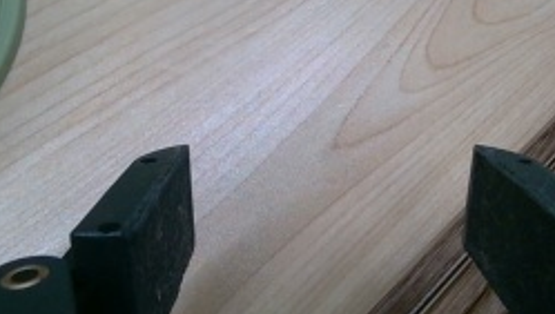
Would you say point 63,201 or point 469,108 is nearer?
point 63,201

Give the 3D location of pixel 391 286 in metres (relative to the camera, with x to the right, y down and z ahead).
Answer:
(0.029, 0.032, 0.121)

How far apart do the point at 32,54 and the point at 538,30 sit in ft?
0.55

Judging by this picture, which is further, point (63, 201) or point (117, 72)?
point (117, 72)

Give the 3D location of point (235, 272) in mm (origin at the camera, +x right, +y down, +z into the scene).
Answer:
(-10, 28, 119)

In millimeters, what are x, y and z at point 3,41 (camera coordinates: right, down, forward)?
(-79, -34, 140)

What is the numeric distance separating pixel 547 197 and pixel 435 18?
10.8 cm

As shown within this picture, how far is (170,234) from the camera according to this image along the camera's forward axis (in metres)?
0.08

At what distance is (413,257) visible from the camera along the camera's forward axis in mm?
125

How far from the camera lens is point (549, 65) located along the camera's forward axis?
0.16 m

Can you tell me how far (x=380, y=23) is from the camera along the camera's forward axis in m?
0.16

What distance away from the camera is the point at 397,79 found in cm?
15.3

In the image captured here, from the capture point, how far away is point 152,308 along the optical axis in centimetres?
7.4

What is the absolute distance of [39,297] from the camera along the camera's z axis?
0.201 ft

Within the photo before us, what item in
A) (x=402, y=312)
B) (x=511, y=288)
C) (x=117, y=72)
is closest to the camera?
(x=511, y=288)

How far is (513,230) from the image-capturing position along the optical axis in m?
0.08

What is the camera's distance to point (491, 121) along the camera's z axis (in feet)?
0.49

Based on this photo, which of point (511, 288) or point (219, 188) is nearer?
point (511, 288)

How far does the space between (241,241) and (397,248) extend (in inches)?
1.60

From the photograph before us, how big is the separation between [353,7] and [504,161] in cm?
9.5

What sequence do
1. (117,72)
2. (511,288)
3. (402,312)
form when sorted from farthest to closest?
(117,72)
(402,312)
(511,288)

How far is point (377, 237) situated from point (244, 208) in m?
0.04
